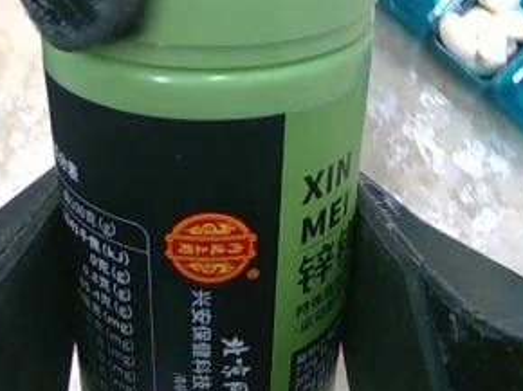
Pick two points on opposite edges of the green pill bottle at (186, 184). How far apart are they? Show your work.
True span ≈ 4.4 cm
Edge pixels: (60, 171), (354, 202)
Span in pixels = √((354 − 60)² + (202 − 171)²) = 296 px
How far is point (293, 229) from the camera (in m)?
0.10
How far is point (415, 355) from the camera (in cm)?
8.6
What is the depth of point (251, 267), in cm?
9.9
